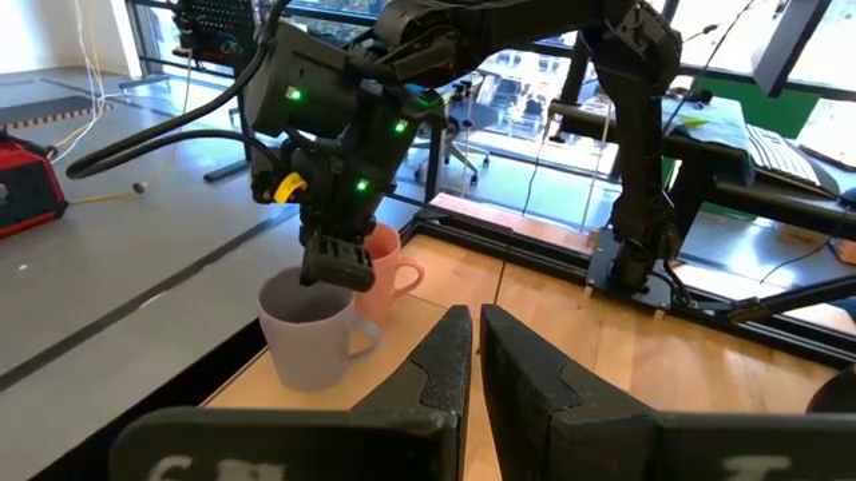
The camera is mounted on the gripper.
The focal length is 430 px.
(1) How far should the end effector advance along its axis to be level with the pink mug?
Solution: 36 centimeters
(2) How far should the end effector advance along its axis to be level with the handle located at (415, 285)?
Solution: 38 centimeters
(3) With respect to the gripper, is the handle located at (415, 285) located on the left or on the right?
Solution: left
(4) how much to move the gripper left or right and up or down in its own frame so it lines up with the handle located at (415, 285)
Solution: left 3 centimeters, then down 17 centimeters
